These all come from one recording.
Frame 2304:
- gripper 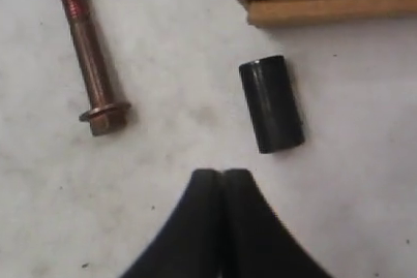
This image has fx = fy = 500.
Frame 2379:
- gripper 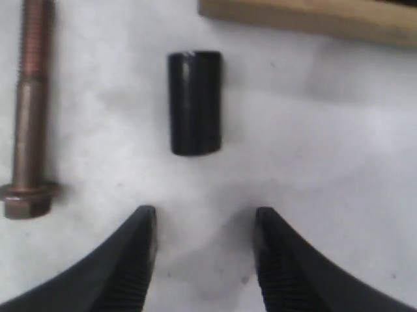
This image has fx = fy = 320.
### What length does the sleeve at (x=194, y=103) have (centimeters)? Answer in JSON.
{"estimate_cm": 3.3}

